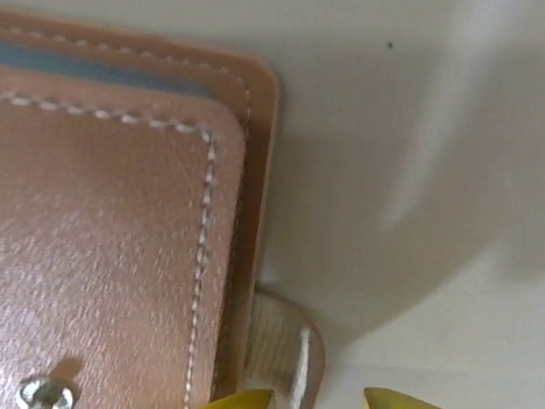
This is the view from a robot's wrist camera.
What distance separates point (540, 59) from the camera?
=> About 68 millimeters.
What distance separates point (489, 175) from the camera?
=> About 77 millimeters.
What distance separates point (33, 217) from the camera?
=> About 89 millimeters.
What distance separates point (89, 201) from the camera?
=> About 87 millimeters.
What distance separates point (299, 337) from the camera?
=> About 94 millimeters.
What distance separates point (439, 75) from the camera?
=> About 71 millimeters.
